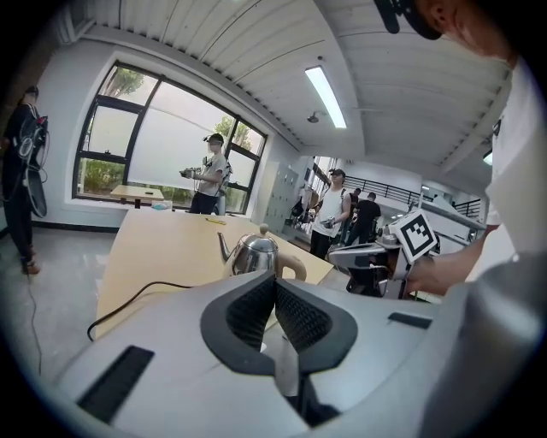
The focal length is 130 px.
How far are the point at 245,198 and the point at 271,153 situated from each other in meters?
1.317

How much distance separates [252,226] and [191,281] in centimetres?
82.6

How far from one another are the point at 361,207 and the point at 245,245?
2.892 m

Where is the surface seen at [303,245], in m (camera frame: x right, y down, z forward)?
(0.819, 0.799, 3.391)

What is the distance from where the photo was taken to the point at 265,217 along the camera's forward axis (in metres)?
2.905

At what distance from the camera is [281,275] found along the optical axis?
0.320 m

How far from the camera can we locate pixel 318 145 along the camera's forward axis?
3.382 metres

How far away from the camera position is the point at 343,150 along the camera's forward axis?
2.965 m

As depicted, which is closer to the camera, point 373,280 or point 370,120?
point 373,280

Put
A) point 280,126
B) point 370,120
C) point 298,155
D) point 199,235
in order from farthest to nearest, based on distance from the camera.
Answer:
point 298,155 → point 280,126 → point 370,120 → point 199,235

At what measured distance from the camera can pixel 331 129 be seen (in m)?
2.398

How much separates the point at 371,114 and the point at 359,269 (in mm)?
2649

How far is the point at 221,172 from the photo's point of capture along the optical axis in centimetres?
173.7

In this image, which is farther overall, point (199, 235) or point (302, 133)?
point (302, 133)

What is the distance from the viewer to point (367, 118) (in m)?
1.615

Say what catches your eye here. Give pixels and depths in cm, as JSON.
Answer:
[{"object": "kettle", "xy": [255, 254], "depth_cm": 28.7}]

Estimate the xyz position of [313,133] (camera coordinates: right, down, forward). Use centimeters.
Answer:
(98.2, -207.2, 279.7)

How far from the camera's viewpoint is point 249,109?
7.090 feet
